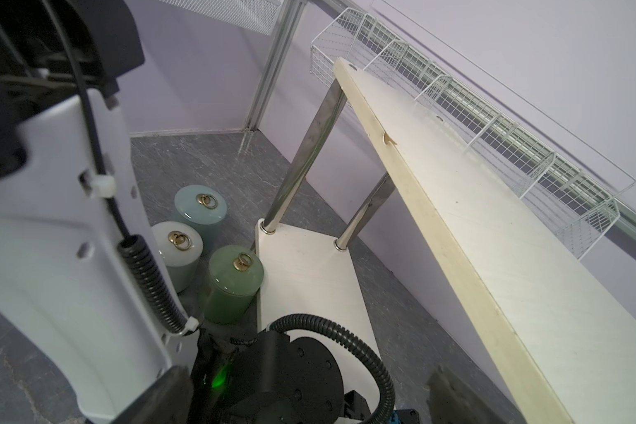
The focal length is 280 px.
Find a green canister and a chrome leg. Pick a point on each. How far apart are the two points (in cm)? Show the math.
Green canister: pixel (236, 271), depth ≈ 39.1 cm
Chrome leg: pixel (332, 104), depth ≈ 36.2 cm
Difference in the image plane ≈ 24.6 cm
Depth difference = 39.1 - 36.2 = 2.9 cm
Straight-line distance = √(difference in the image plane² + depth difference²) = √(24.6² + 2.9²) = 24.8 cm
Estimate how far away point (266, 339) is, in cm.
20.6
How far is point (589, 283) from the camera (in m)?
0.219
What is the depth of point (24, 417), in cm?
27.5
